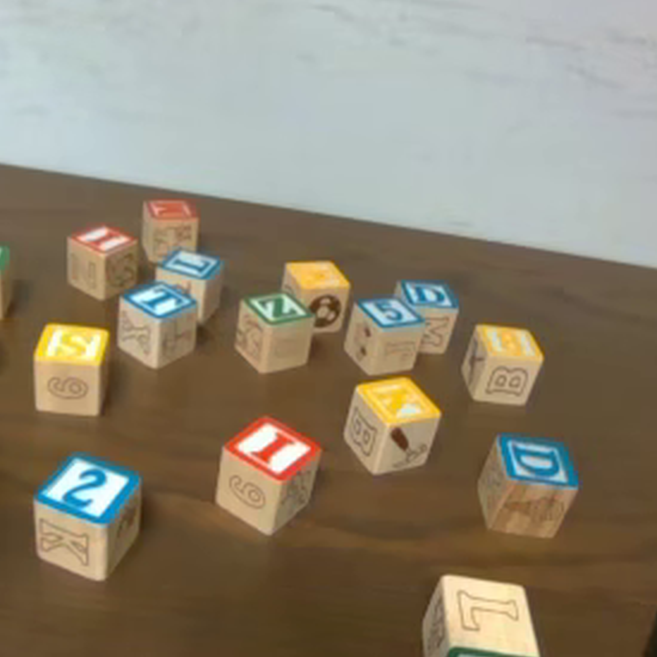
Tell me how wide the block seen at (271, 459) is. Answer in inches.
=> 1.7in
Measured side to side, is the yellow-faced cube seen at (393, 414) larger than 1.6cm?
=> Yep
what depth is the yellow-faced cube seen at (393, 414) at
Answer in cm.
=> 34.4cm
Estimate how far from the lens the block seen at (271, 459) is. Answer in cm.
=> 30.9cm
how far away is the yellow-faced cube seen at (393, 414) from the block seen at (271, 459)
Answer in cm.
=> 6.7cm
